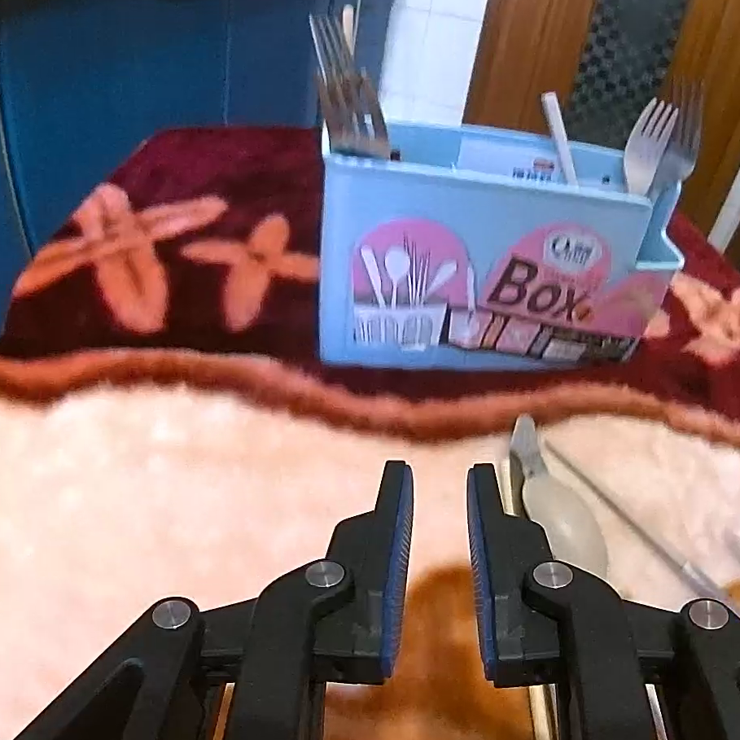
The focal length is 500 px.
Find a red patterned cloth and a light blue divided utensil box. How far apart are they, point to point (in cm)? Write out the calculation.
Red patterned cloth: pixel (186, 269), depth ≈ 27.4 cm
Light blue divided utensil box: pixel (461, 254), depth ≈ 21.1 cm
Difference in the image plane ≈ 16.4 cm
Depth difference = 27.4 − 21.1 = 6.3 cm
Distance = √(difference in the image plane² + depth difference²) = √(16.4² + 6.3²) = 17.6 cm
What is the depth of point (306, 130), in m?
0.460
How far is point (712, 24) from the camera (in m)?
1.032
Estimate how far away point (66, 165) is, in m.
0.525
